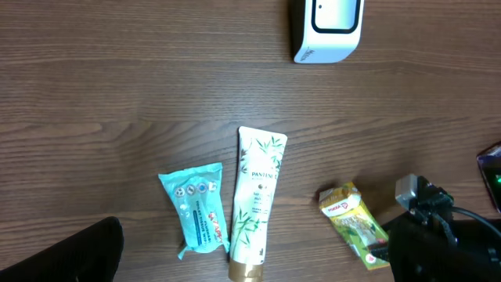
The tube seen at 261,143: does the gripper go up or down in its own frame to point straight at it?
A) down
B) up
A
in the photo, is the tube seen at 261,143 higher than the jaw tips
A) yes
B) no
A
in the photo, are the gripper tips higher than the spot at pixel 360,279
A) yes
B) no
A
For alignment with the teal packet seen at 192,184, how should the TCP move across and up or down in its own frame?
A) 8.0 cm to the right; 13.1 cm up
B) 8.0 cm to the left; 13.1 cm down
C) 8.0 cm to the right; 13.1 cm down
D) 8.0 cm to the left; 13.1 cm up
B
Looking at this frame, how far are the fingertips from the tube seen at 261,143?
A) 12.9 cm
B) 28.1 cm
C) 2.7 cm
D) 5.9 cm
B
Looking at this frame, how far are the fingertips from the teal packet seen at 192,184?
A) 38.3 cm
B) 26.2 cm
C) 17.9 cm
B
